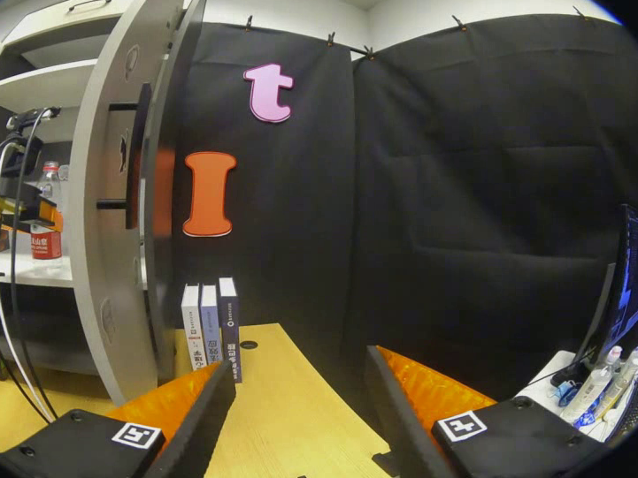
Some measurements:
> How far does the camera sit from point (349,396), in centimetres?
102.9 cm.
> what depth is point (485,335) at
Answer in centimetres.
68.9 cm.
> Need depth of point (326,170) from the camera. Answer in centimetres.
99.2 cm.
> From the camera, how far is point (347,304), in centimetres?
107.9 cm.
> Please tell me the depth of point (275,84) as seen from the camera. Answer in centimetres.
87.5 cm.
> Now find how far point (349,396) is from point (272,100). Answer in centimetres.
137.3 cm.
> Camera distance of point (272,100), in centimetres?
88.2 cm.
